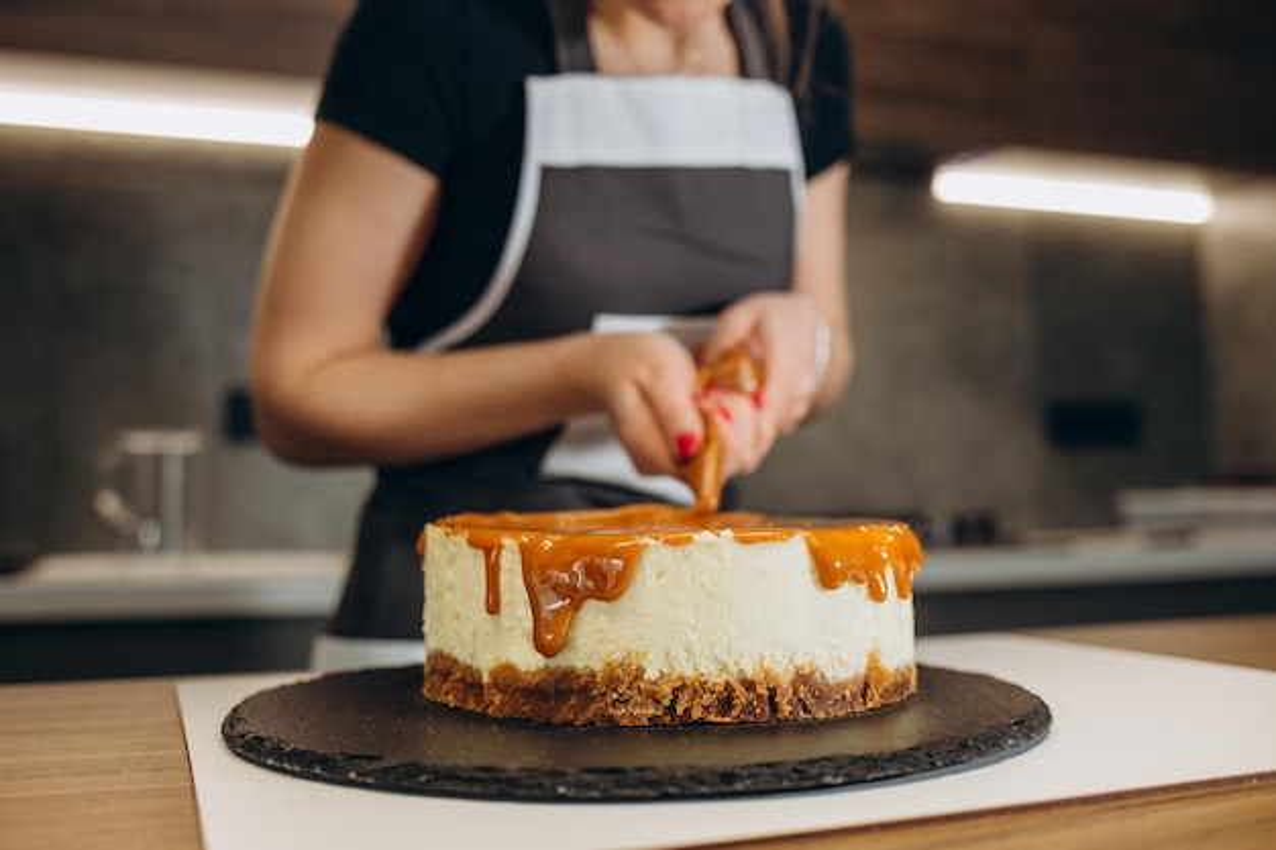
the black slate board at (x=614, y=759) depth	71.1 centimeters
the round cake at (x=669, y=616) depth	80.0 centimeters
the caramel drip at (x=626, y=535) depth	80.0 centimeters
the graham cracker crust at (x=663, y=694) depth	79.7 centimeters
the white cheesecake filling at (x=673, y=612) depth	80.0 centimeters
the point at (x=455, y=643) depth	84.6 centimeters
